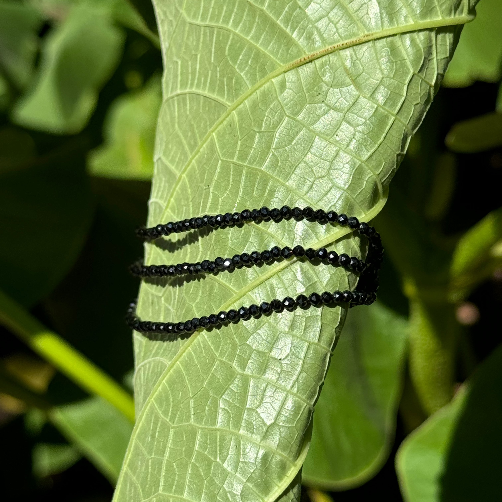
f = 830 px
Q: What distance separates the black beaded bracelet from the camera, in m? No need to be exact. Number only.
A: 0.19
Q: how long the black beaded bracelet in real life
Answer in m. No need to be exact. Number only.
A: 0.06
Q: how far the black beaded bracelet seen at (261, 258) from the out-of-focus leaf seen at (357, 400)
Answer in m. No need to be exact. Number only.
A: 0.11
